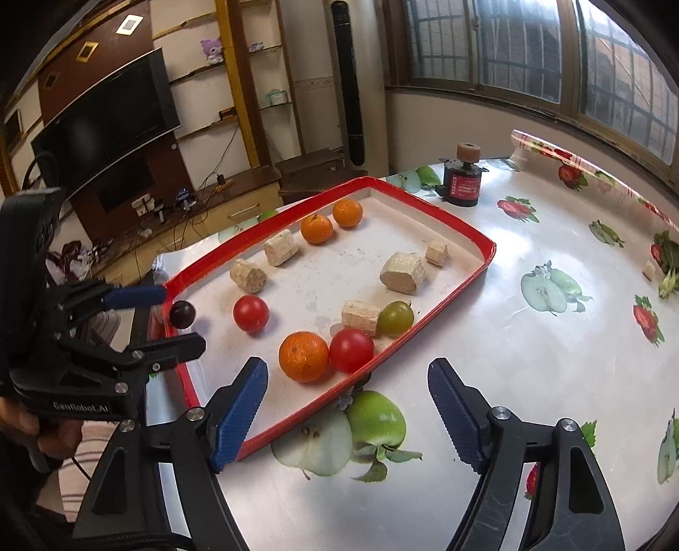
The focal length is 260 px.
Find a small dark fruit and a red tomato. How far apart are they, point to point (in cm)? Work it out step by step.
Small dark fruit: at (182, 313), depth ≈ 20.2 cm
Red tomato: at (352, 347), depth ≈ 17.4 cm
Offset across the image ≈ 15.2 cm
Depth offset = 20.2 - 17.4 = 2.8 cm
Total distance = sqrt(offset across the image^2 + depth offset^2) = sqrt(15.2^2 + 2.8^2) = 15.5 cm
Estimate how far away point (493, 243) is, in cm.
22.8
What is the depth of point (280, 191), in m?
1.128
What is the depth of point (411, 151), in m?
1.791
